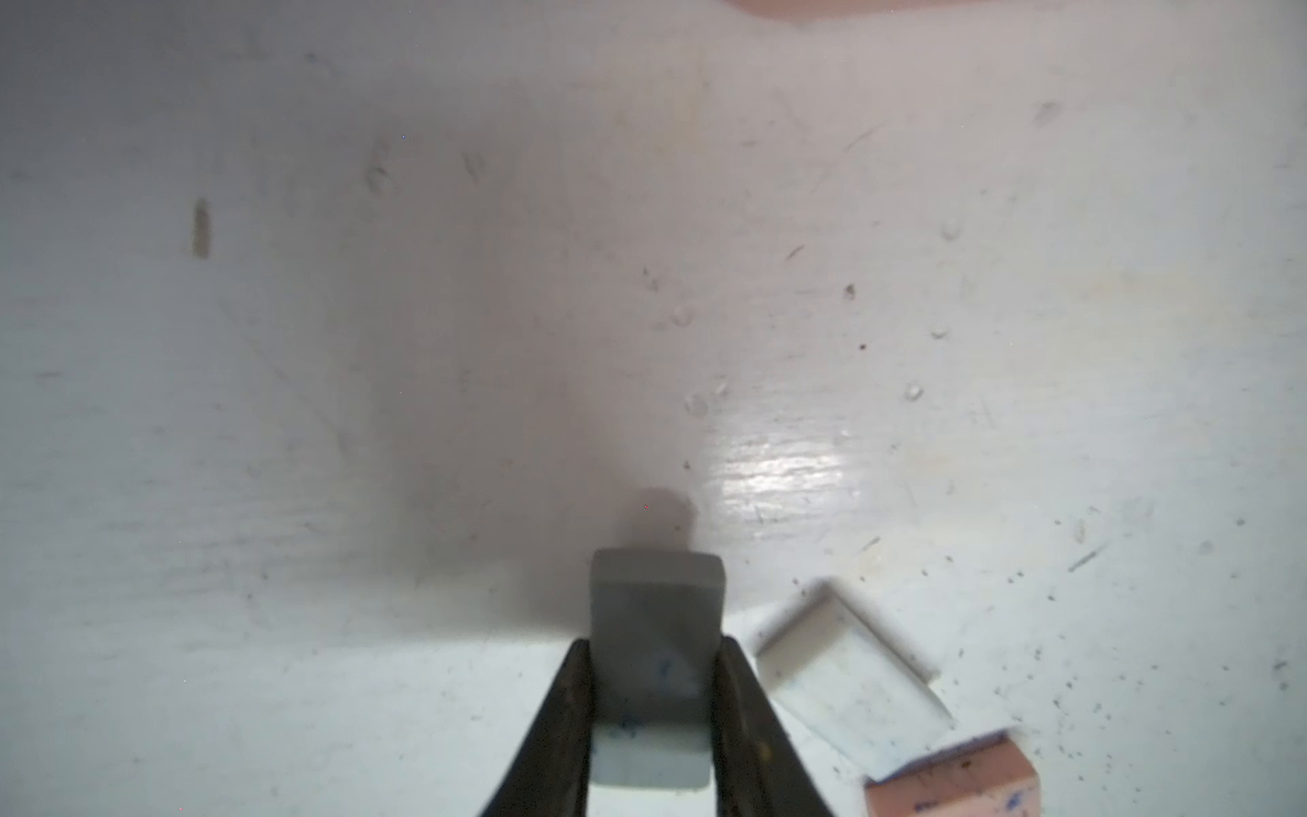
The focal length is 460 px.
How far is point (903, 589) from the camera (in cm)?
10.8
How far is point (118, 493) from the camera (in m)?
0.083
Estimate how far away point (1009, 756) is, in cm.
12.5
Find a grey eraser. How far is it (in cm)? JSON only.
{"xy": [657, 621], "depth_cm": 8.3}
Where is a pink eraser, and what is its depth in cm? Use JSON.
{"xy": [954, 781], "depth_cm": 12.5}
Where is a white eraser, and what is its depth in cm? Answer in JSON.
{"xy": [848, 679], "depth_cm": 10.3}
